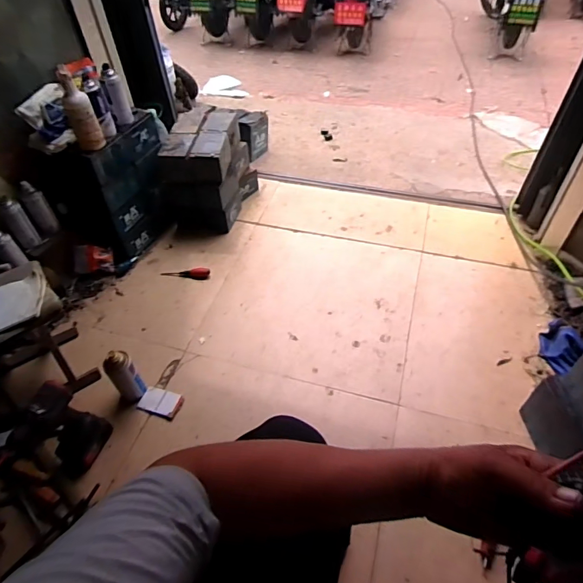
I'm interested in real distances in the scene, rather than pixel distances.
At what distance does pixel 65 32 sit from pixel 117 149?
0.378 metres

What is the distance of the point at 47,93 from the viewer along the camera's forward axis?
1219 millimetres

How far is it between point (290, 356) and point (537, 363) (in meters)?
0.681

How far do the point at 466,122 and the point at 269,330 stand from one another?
72.44 inches

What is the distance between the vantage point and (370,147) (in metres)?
2.149

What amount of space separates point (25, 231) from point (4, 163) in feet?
0.656

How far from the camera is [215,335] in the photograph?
1292 millimetres

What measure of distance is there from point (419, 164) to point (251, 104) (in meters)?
1.195

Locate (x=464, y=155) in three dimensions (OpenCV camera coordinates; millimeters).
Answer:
(836, -655, 2055)

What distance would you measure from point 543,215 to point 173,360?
52.67 inches

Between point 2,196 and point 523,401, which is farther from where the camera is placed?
point 2,196

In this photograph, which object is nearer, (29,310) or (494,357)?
(29,310)

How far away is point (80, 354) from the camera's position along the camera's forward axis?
4.086 ft

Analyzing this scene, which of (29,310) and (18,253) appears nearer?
(29,310)

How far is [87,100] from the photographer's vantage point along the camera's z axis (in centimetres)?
117.3

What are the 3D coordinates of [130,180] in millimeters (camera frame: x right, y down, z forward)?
(-537, -372, 1424)

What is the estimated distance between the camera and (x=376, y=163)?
1958 mm

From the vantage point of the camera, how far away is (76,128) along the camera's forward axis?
122.0 cm

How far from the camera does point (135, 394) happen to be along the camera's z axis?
111.5 cm

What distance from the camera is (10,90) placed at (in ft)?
4.004

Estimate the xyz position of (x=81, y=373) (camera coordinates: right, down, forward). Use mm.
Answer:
(-598, 232, 1209)

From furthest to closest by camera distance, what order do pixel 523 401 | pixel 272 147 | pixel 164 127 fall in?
1. pixel 272 147
2. pixel 164 127
3. pixel 523 401

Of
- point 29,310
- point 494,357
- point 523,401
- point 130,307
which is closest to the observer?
point 29,310
